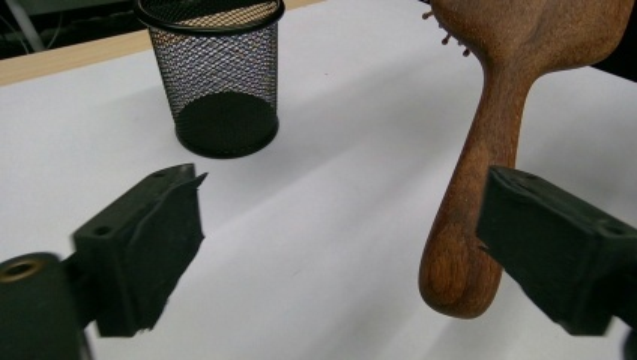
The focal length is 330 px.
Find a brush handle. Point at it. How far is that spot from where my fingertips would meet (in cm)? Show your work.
Where the fingertips would meet: at (346, 201), depth ≈ 11.4 cm
Brush handle: at (460, 273), depth ≈ 11.9 cm
Ahead = object depth − fingertip depth = 11.9 − 11.4 = 0.5 cm
Right of the fingertips ≈ 4.2 cm
Down from the fingertips ≈ 2.7 cm
Total distance = √(ahead² + right² + down²) = √(0.5² + 4.2² + 2.7²) = 5.0 cm
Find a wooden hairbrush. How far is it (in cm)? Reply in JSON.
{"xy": [532, 38], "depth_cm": 12.9}
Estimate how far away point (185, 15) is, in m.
0.210
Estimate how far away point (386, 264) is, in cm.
19.6
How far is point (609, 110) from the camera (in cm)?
34.3
